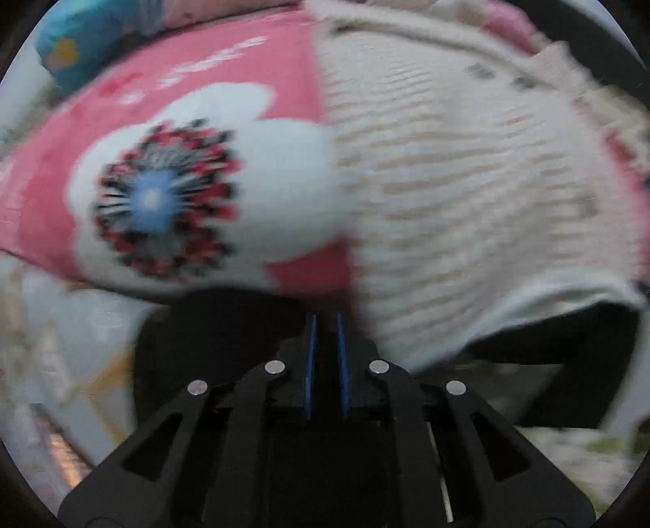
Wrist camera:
nearest pick (point <190, 96>, point <498, 253>)	point <498, 253>
point <322, 248> camera distance	16 centimeters
distance from camera to point <249, 245>	15 centimeters
depth to point <265, 98>	16 centimeters
lens-to-point <247, 204> distance	14 centimeters
point <337, 72> depth (from camera)	16 centimeters
dist point <322, 248> to point <249, 245>	5 centimeters
